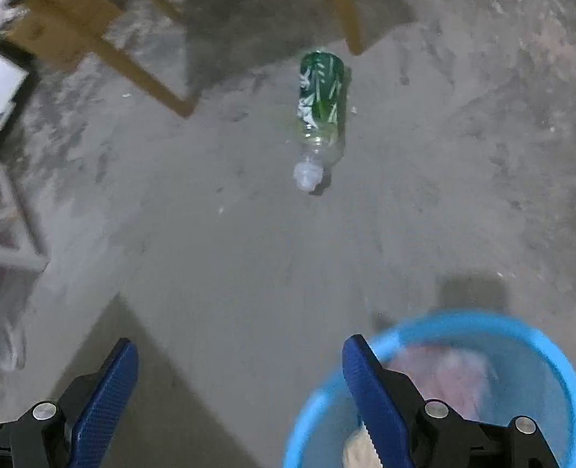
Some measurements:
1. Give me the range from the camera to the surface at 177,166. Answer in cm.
I'd estimate 55.6 cm.
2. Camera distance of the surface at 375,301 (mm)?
Around 409 mm.
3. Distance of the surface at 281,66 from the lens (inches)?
Looks like 21.2 in.
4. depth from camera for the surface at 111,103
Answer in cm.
Close to 67.3 cm.
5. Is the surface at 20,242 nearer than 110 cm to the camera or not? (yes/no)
Yes
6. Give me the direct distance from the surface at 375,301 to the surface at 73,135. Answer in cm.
About 79.2 cm.
